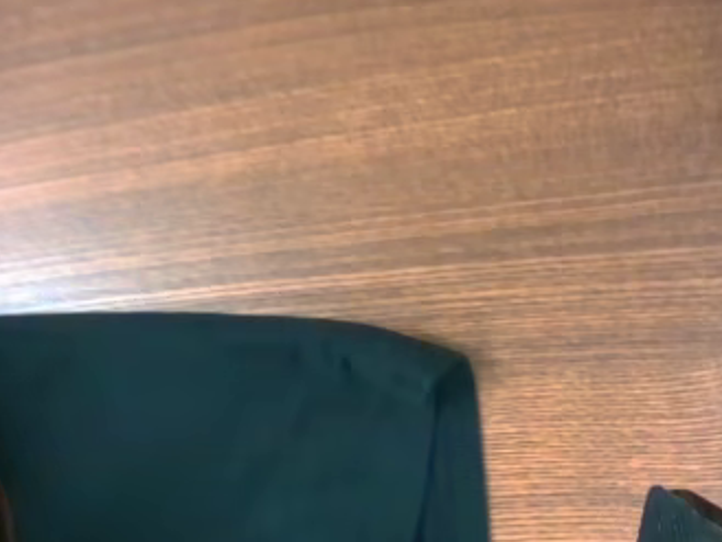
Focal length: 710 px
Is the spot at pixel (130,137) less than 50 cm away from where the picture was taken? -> Yes.
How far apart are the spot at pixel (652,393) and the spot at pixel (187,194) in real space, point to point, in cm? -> 22 cm.
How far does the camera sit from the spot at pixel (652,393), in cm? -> 28 cm.
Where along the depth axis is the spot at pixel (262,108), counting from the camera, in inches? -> 13 in.
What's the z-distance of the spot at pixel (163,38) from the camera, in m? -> 0.36 m.
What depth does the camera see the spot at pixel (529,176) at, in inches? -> 12 in.
